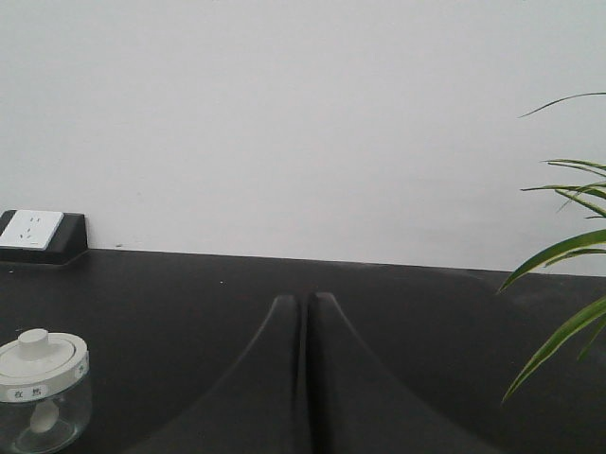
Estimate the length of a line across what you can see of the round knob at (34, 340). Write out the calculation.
Physical size ≈ 2.6 cm
Edge pixels: (34, 329), (34, 359)
Apparent size = 359 − 329 = 30 px
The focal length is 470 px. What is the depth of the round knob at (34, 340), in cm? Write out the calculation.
Depth = focal length × physical size ÷ apparent size = 470 × 2.6 ÷ 30 = 40.7 cm
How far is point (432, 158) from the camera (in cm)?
84.6
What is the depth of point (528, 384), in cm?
54.6
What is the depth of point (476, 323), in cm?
67.6
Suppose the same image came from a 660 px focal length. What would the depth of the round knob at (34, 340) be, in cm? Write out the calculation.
Depth = focal length × physical size ÷ apparent size = 660 × 2.6 ÷ 30 = 57.2 cm
